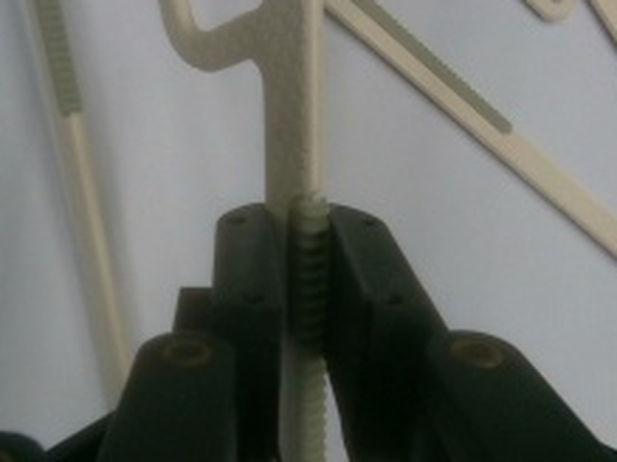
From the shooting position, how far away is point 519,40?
0.230 meters

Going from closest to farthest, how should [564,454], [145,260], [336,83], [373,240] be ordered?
[564,454], [373,240], [145,260], [336,83]

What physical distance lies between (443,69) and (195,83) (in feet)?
0.291

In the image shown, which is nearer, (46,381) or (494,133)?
(46,381)

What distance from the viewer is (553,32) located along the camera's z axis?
9.40 inches

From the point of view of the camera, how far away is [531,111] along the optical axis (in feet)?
0.768

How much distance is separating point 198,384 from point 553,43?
21.9 centimetres

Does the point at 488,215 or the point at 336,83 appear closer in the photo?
the point at 336,83

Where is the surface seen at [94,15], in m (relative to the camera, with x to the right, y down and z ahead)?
(-0.056, -0.056, 0.153)

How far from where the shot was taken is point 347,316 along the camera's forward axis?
8.7cm

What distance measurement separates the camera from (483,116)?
0.722 ft

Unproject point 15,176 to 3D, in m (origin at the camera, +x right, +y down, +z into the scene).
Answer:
(-0.073, -0.014, 0.145)

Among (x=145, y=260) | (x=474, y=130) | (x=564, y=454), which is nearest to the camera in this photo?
(x=564, y=454)

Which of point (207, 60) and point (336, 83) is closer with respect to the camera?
point (207, 60)

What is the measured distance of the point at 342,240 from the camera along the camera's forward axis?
95 mm

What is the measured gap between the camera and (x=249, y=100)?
0.579ft

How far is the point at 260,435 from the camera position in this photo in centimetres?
7.9

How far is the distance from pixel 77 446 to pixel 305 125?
2.36 inches

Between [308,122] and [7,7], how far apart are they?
0.093m

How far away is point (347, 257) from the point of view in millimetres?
91

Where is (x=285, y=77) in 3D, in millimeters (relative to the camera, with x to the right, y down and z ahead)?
(-4, -26, 103)

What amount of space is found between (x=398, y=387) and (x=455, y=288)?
0.144m

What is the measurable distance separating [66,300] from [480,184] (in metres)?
0.145
